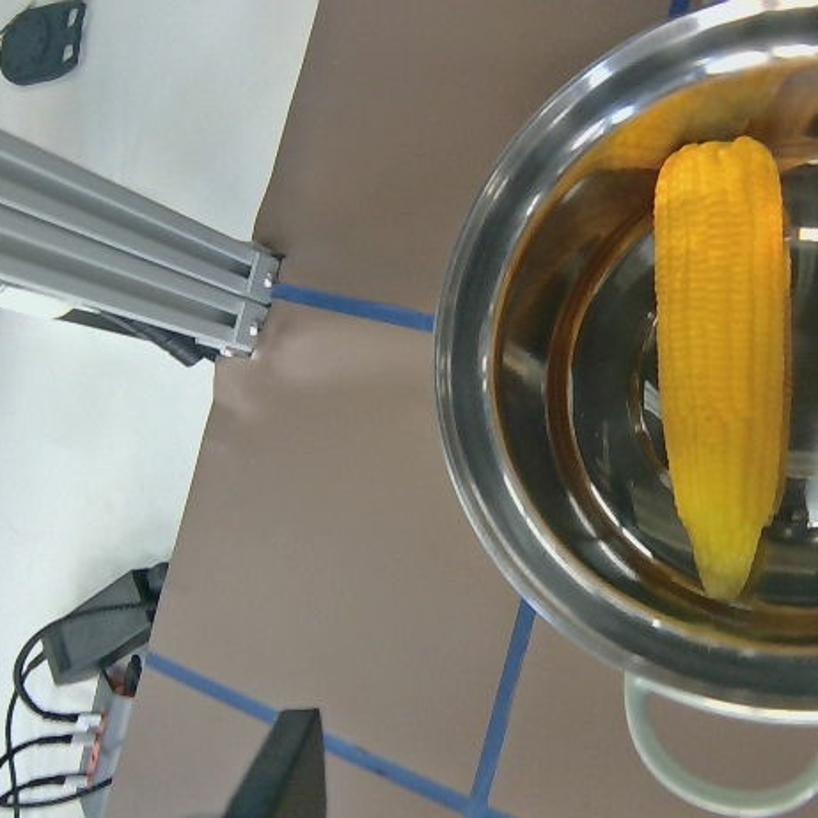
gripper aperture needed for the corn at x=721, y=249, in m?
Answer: about 0.049 meters
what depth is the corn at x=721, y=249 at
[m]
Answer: about 0.308 meters
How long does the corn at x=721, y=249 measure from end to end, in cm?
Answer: about 17.5 centimeters
